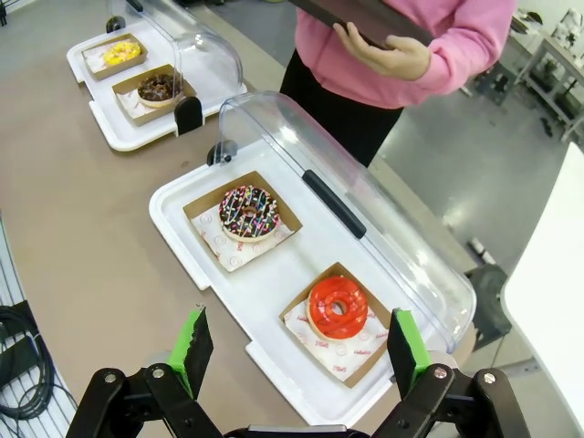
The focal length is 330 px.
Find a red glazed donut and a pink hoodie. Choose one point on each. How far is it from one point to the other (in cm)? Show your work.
Red glazed donut: pixel (339, 292), depth ≈ 46.7 cm
Pink hoodie: pixel (469, 29), depth ≈ 45.2 cm
Gap in the image plane ≈ 50.7 cm
Depth gap = 46.7 − 45.2 = 1.5 cm
Straight-line distance = √(gap in the image plane² + depth gap²) = √(50.7² + 1.5²) = 50.7 cm
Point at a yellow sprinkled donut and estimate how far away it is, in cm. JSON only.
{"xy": [124, 50], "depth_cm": 63.9}
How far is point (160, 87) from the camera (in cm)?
60.5
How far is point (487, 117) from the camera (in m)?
2.720
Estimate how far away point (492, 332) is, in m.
1.169
